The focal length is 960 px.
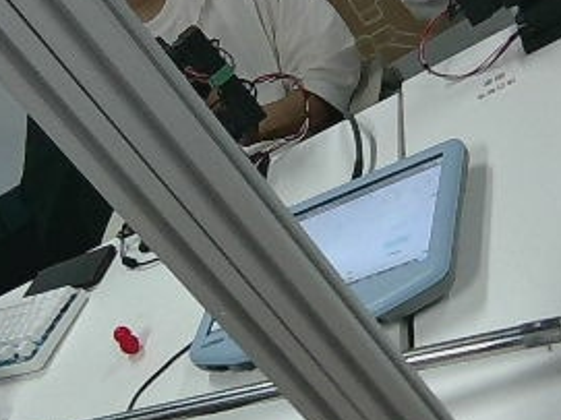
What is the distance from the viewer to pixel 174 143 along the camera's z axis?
1.454ft

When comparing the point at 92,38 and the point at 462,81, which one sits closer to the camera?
the point at 92,38

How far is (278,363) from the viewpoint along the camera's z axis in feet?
1.686

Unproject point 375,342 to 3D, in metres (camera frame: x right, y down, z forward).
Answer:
(0.052, 0.072, 0.524)

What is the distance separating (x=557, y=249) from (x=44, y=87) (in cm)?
52.2

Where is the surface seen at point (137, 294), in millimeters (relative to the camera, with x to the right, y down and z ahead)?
(-179, 106, 1207)

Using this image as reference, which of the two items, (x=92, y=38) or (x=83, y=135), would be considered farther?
(x=83, y=135)

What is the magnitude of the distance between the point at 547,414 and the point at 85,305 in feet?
2.407

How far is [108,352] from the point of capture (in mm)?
1142

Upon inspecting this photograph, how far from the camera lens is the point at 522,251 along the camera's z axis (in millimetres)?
841

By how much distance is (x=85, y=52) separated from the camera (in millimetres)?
418

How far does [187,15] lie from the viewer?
1.496 m

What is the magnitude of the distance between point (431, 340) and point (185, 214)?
0.419m

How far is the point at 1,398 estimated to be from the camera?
1.218 metres

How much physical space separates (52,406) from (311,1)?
765mm

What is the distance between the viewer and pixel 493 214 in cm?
90.5

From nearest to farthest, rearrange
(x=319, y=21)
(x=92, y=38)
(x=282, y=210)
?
(x=92, y=38) → (x=282, y=210) → (x=319, y=21)

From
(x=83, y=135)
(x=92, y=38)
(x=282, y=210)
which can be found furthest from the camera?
(x=282, y=210)

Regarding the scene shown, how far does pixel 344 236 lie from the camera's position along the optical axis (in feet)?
3.159

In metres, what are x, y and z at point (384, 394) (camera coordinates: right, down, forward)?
(0.056, 0.100, 0.525)

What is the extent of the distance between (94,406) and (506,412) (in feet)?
1.694

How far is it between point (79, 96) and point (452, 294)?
50.4 cm
